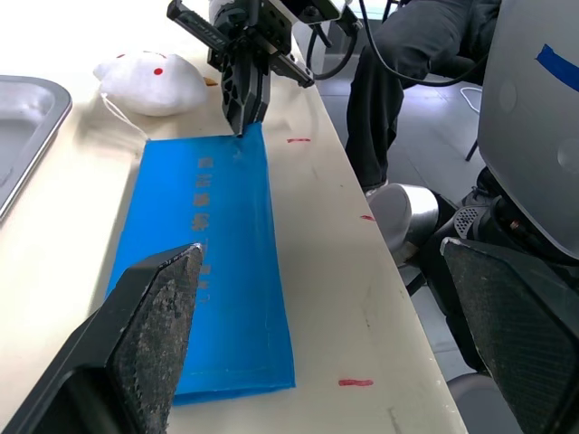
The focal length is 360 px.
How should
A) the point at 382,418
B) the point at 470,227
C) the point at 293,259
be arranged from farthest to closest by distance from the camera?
the point at 470,227 → the point at 293,259 → the point at 382,418

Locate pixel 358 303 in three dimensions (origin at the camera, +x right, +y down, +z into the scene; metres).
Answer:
(0.039, 0.049, 0.202)

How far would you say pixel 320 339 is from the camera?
0.186m

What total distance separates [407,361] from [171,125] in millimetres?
247

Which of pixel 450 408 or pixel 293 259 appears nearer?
pixel 450 408

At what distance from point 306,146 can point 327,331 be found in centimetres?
16.0

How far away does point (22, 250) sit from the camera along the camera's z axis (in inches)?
8.16

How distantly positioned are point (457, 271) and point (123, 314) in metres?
0.081

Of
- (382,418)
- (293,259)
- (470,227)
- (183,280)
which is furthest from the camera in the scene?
(470,227)

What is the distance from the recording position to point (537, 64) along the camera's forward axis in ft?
0.666

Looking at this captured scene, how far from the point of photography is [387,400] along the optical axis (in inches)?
6.63

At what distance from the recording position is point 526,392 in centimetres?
6.8

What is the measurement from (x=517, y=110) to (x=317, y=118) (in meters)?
0.157

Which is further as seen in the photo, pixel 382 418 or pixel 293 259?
pixel 293 259

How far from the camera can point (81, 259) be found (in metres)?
0.207

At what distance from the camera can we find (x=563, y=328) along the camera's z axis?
0.197ft

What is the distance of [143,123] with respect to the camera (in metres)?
0.296

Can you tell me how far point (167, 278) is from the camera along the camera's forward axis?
3.02 inches

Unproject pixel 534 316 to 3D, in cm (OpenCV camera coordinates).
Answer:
(4.5, 1.8, 6.5)

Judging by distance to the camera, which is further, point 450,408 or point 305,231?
point 305,231

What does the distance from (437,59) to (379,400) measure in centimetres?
116.2

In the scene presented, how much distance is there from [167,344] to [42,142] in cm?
22.2

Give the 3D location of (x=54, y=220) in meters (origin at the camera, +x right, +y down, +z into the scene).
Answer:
(-0.149, 0.002, 0.224)
